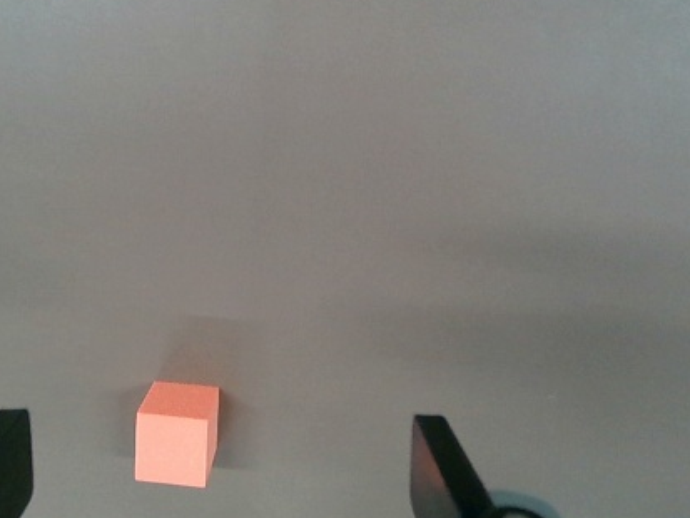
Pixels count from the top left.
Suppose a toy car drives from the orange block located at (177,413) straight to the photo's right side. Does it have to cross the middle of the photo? Yes
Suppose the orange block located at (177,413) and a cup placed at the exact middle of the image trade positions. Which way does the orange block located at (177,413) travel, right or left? Right
